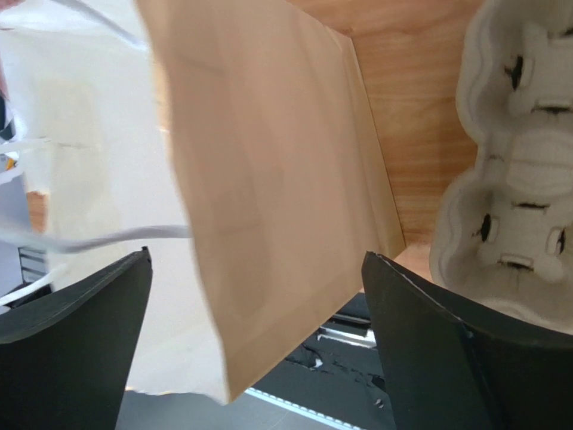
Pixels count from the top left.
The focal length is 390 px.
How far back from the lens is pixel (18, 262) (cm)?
Roughly 80.9 centimeters from the viewpoint.
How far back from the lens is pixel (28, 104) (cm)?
Roughly 20.9 centimeters from the viewpoint.
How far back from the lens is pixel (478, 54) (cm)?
Roughly 24.1 centimeters from the viewpoint.
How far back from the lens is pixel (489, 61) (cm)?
Roughly 24.1 centimeters from the viewpoint.
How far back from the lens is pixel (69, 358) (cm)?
Roughly 8.3 centimeters from the viewpoint.
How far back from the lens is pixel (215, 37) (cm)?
Roughly 17.4 centimeters from the viewpoint.
